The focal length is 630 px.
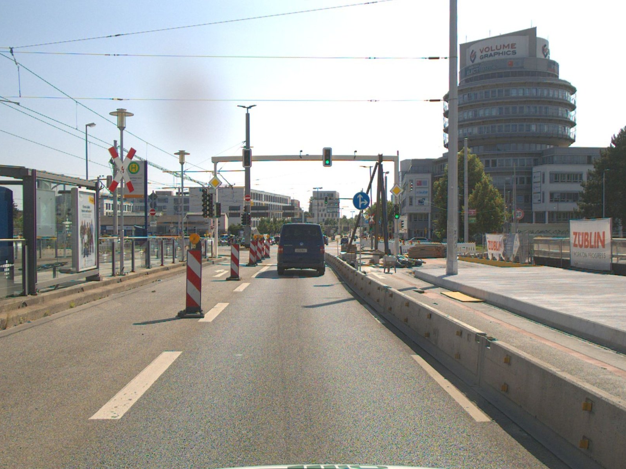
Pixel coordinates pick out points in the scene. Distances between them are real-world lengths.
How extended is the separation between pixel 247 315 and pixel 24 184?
4892 millimetres

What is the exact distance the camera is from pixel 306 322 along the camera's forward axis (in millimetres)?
10890

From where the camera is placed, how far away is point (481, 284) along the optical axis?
57.2 ft

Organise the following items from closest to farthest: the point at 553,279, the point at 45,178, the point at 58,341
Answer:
the point at 58,341, the point at 45,178, the point at 553,279

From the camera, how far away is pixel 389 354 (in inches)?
318

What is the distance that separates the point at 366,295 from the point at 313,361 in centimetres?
825

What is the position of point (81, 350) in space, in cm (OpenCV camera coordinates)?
(-299, 143, 812)

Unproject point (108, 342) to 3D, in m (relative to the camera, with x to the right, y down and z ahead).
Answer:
(-2.83, 1.43, 8.69)

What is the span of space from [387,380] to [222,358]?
2.24 meters

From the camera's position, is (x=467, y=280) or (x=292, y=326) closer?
(x=292, y=326)

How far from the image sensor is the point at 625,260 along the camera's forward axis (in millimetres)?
21044

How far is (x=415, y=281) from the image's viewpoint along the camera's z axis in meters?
22.5

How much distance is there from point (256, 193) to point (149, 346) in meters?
52.7

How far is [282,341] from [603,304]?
6832 millimetres

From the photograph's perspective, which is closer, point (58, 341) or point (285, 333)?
point (58, 341)

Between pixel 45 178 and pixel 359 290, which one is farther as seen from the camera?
pixel 359 290

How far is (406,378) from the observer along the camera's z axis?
6916mm

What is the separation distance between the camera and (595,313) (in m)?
11.0

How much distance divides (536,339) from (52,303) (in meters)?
8.68

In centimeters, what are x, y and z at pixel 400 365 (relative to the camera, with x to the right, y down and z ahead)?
(102, 145, 738)

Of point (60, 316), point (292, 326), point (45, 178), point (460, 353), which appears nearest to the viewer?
point (460, 353)

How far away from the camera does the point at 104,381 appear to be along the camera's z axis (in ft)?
21.2

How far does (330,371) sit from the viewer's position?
7101 millimetres
